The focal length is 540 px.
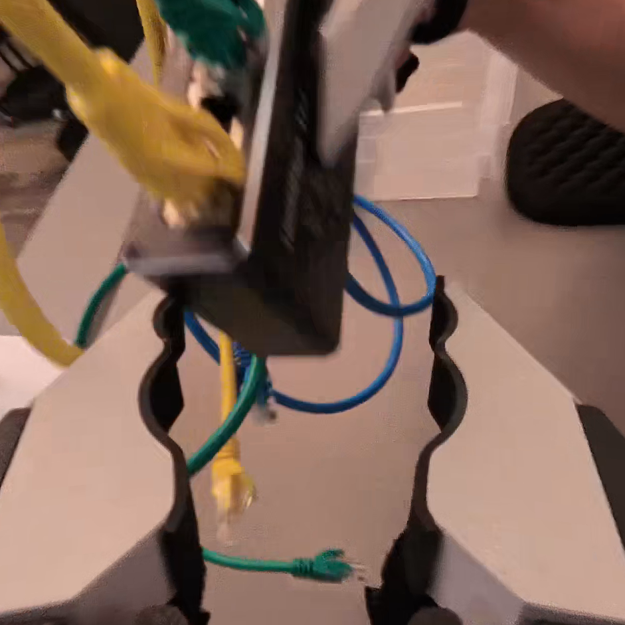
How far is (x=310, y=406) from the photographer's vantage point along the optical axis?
32.3 cm

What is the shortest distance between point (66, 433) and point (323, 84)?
3.59 inches

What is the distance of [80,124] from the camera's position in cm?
214.8

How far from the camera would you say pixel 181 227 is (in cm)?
10.3

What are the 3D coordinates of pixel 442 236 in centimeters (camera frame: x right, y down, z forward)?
(10.6, -6.2, 43.6)

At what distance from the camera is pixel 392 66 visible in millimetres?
134

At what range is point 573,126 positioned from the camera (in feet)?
1.401

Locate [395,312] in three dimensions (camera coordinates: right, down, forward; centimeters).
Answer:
(4.3, 0.0, 27.2)

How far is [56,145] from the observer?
2.113m

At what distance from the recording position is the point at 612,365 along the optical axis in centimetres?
33.4

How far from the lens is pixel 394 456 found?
0.350 metres

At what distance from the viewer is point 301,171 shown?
120 millimetres

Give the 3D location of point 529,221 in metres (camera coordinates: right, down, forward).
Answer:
(0.168, -0.070, 0.416)
